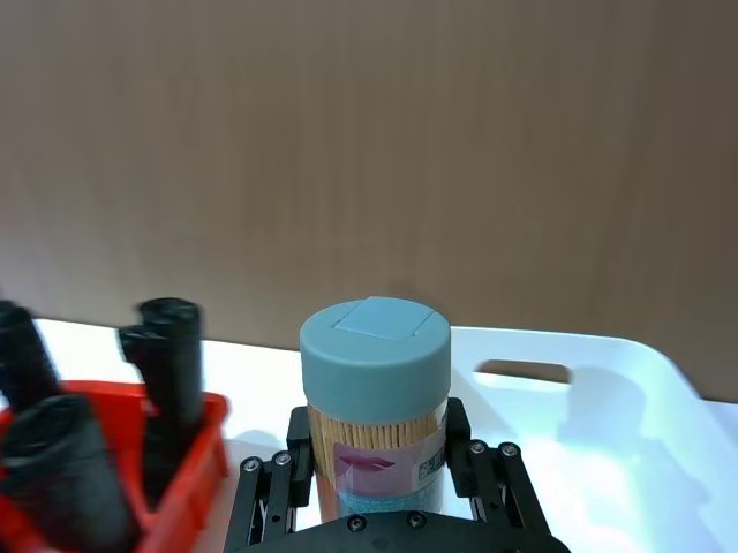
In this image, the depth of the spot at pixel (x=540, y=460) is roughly 15.4 in.
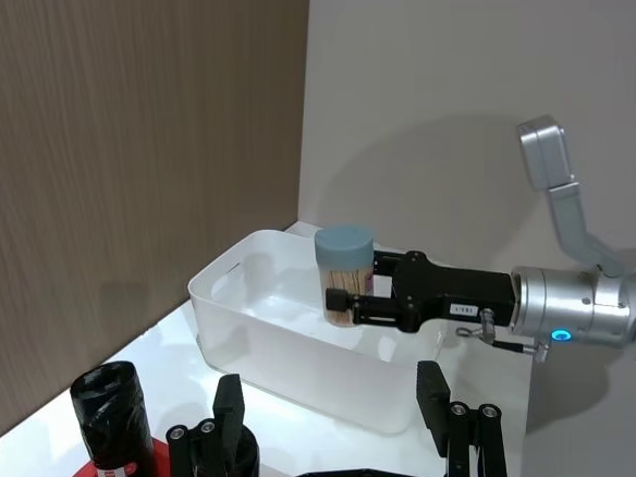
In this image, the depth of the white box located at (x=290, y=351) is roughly 18.4 in.
